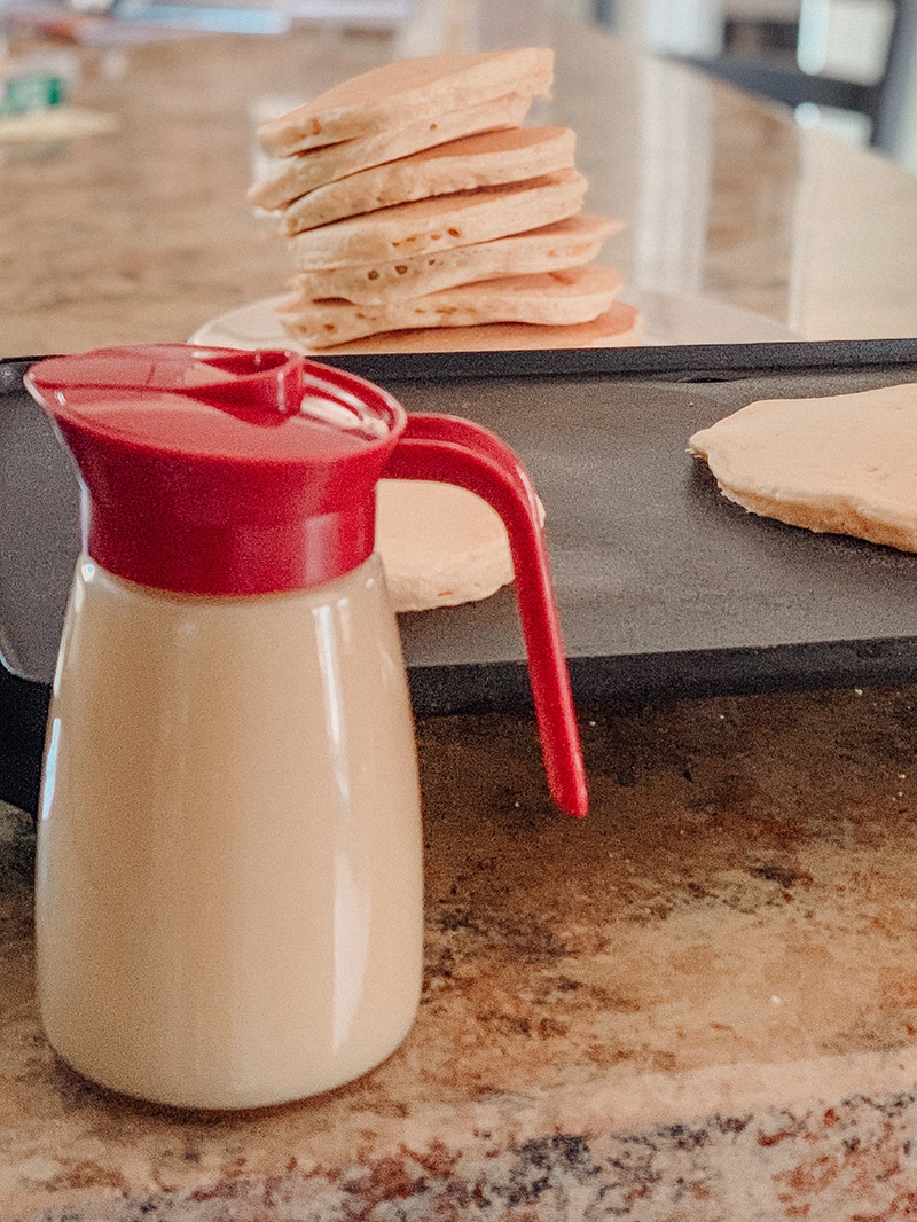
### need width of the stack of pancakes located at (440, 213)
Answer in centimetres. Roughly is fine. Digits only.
14

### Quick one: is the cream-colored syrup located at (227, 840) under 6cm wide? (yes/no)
No.

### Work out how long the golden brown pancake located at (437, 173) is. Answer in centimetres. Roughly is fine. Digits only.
13

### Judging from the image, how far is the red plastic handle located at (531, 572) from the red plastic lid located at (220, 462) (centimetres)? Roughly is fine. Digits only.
9

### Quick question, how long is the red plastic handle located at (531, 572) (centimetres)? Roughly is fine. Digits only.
10

